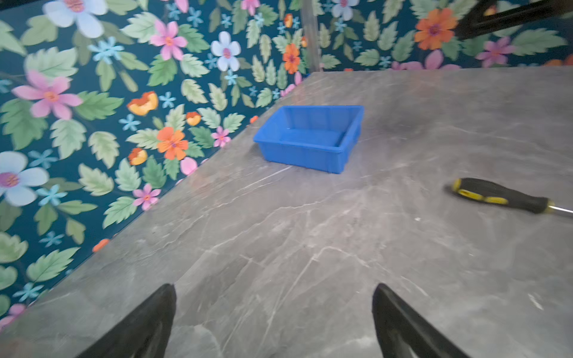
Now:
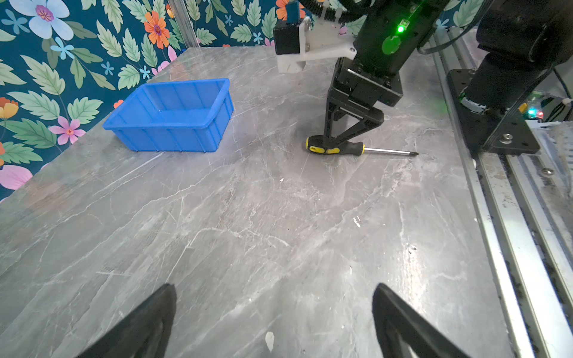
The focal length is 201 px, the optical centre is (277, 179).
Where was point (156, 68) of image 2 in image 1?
[284, 90]
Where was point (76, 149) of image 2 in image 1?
[225, 152]
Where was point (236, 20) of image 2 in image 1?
[365, 46]
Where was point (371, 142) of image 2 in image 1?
[560, 199]
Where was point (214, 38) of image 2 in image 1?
[338, 62]
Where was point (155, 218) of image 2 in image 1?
[284, 223]
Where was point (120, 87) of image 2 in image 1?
[257, 105]
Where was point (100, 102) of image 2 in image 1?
[243, 117]
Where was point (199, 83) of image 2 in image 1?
[332, 109]
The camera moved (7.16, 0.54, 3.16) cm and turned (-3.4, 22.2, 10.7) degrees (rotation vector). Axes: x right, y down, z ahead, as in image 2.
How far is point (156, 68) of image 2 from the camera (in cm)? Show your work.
In image 1: (284, 90)
Lens distortion: small, but non-square pixels can throw off triangulation
Depth by eye ≈ 62.3 cm
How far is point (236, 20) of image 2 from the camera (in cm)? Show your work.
In image 1: (365, 46)
Lens distortion: small, but non-square pixels can throw off triangulation
Depth by eye ≈ 61.8 cm
